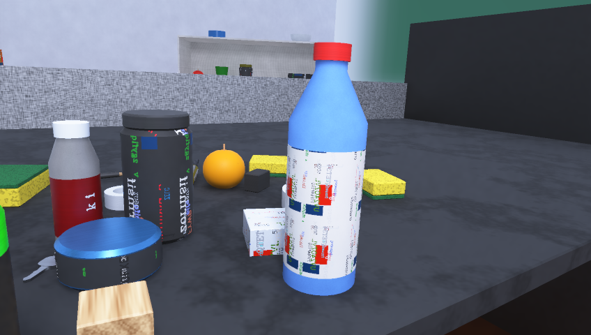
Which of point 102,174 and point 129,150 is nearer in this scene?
point 129,150

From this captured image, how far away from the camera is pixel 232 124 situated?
1.414 meters

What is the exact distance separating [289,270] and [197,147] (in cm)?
66.8

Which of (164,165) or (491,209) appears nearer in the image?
(164,165)

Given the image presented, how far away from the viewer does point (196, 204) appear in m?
0.535

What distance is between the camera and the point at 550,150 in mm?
1148

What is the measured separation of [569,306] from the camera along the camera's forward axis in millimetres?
1413

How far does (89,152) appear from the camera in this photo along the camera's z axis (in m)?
0.373

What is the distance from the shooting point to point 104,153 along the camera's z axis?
0.837 m

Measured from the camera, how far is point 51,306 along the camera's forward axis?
29.3 centimetres

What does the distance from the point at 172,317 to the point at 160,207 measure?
0.133 m

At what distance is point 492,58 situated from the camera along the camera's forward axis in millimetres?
1568

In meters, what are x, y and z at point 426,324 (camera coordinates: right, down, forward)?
(0.102, 0.122, 0.308)

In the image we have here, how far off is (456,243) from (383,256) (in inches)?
3.93

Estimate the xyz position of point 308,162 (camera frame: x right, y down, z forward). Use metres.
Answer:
(0.010, -0.004, 0.304)

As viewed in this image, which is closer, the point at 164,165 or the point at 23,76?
the point at 164,165

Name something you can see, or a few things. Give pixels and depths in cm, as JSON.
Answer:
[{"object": "bottle", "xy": [325, 178], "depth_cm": 30.3}, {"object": "block", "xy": [256, 180], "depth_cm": 59.7}, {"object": "sponge", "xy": [382, 185], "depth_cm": 58.9}, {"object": "key", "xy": [42, 268], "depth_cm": 34.2}]

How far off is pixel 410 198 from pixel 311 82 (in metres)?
0.359
